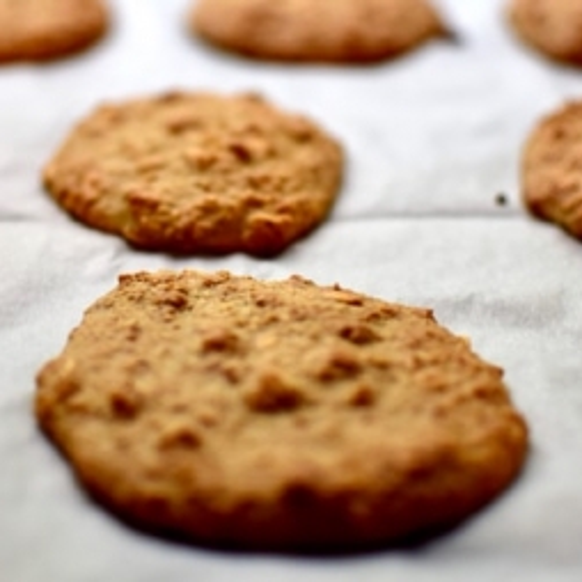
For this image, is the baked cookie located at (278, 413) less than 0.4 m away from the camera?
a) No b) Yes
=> b)
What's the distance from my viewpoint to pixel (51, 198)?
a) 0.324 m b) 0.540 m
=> a)
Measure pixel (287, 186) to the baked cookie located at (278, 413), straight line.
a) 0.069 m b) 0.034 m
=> a)
